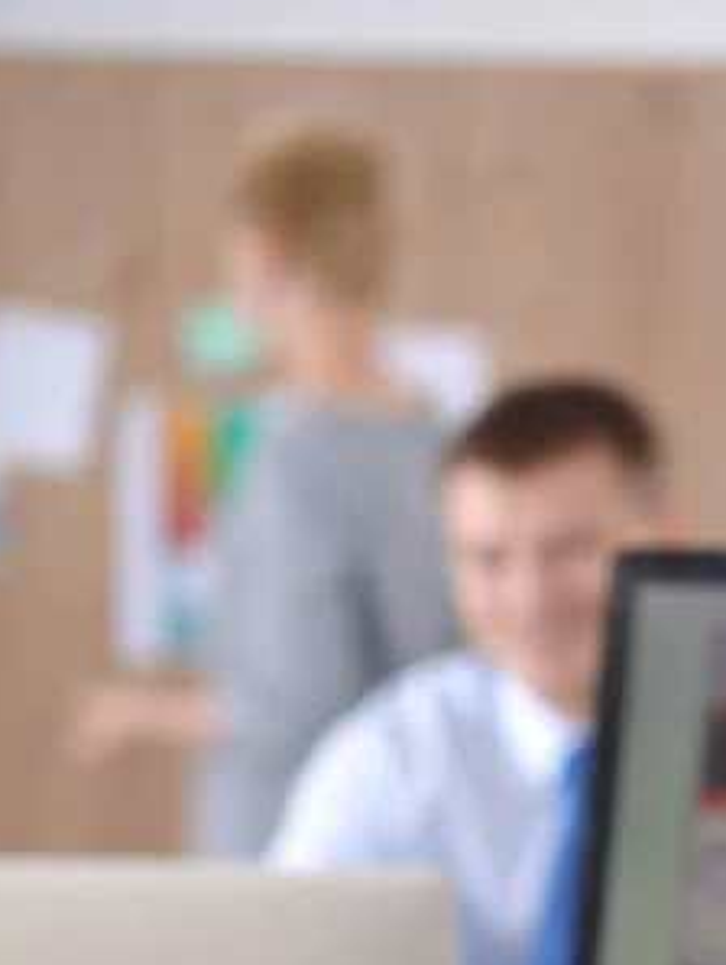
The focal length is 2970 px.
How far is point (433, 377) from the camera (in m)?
5.00
